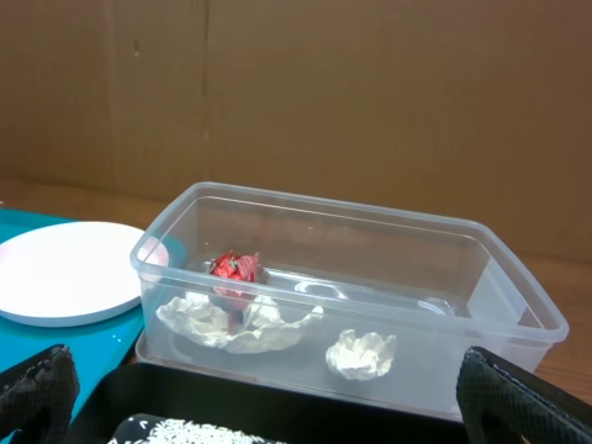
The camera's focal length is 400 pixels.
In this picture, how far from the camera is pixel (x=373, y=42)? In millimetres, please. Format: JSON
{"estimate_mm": 526}
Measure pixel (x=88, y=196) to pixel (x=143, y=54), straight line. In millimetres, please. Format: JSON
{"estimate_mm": 238}
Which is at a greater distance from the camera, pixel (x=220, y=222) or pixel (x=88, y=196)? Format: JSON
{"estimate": "pixel (x=88, y=196)"}
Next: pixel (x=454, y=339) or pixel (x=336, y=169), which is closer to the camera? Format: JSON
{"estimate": "pixel (x=454, y=339)"}
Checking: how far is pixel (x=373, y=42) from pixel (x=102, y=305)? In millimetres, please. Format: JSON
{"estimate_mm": 452}
